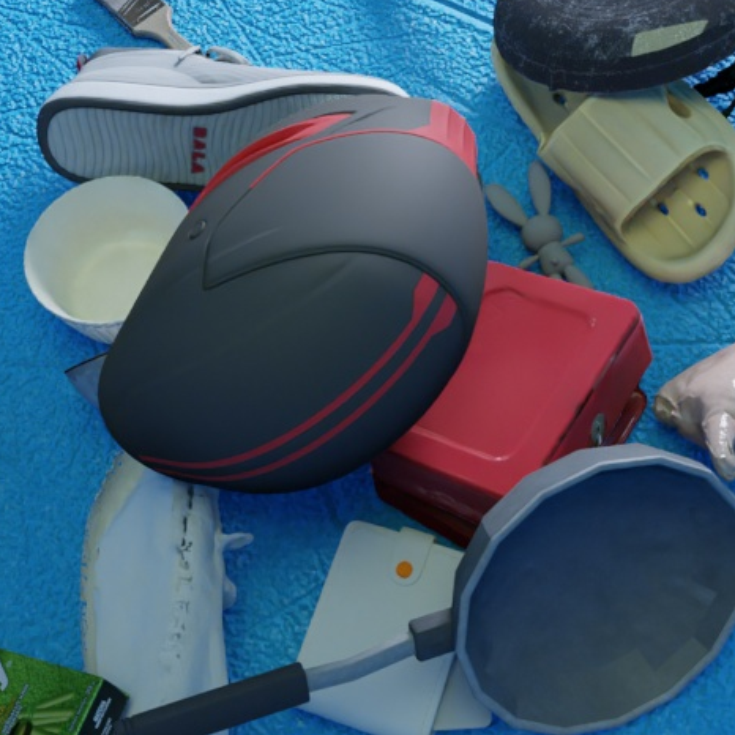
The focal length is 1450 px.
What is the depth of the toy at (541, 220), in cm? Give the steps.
Edges: (530, 162), (590, 288)
Physical span across the view ≈ 9.5 cm
Apparent span = √((590 - 530)² + (288 - 162)²) = 140 px
Depth = focal length · physical span / apparent span = 1450 · 9.5 / 140 = 98.4 cm
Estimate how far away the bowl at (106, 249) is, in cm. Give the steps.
Edges: (142, 176), (59, 319)
Physical span across the view ≈ 11.2 cm
Apparent span = √((142 - 59)² + (319 - 176)²) = 165 px
Depth = focal length · physical span / apparent span = 1450 · 11.2 / 165 = 98.4 cm
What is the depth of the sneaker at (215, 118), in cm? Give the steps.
Edges: (50, 95), (405, 93)
Physical span across the view ≈ 25.5 cm
Apparent span = √((405 - 50)² + (95 - 93)²) = 355 px
Depth = focal length · physical span / apparent span = 1450 · 25.5 / 355 = 104.2 cm
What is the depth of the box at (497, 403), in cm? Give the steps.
Edges: (597, 290), (450, 541)
Physical span across the view ≈ 17.6 cm
Apparent span = √((597 - 450)² + (541 - 290)²) = 291 px
Depth = focal length · physical span / apparent span = 1450 · 17.6 / 291 = 87.7 cm
